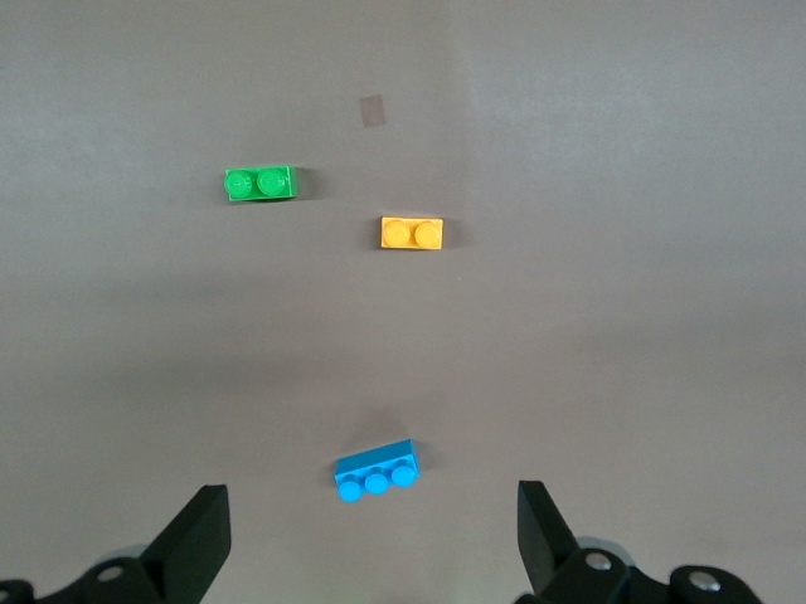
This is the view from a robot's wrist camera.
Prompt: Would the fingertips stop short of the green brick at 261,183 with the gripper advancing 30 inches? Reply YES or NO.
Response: NO

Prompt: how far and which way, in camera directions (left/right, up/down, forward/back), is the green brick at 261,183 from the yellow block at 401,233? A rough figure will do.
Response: 5 inches to the left; 2 inches up; 1 inch back

